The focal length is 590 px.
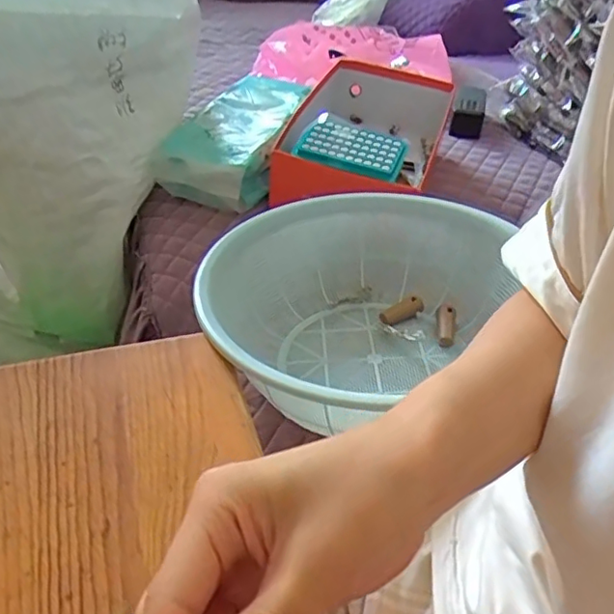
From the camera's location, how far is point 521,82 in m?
0.951

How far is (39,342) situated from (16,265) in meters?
0.218

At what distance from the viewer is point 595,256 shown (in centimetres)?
27.1

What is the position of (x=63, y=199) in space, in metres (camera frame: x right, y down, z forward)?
(-0.286, -0.126, 0.688)

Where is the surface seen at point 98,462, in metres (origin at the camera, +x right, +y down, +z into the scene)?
(-0.133, 0.100, 0.376)

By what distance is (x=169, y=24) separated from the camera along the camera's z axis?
2.385 ft

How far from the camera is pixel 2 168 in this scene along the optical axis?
0.640 metres

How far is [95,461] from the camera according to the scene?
376 millimetres

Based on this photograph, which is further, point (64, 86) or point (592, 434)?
point (64, 86)

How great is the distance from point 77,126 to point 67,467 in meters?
0.450

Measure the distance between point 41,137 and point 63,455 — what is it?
40.6 cm

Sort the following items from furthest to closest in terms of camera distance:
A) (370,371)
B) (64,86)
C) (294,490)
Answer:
(64,86) → (370,371) → (294,490)

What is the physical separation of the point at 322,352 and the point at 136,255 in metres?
0.303

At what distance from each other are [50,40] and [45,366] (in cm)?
38.5

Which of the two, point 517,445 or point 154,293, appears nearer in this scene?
point 517,445

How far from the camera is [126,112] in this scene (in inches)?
29.05

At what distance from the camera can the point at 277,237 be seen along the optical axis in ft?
2.055

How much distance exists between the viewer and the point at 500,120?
3.318ft

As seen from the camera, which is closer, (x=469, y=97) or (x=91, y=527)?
(x=91, y=527)

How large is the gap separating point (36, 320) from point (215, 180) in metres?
0.324

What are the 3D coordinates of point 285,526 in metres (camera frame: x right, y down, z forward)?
(-0.007, 0.066, 0.177)

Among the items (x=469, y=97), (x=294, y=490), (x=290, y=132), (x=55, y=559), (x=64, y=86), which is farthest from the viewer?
(x=469, y=97)

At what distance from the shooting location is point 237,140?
759mm
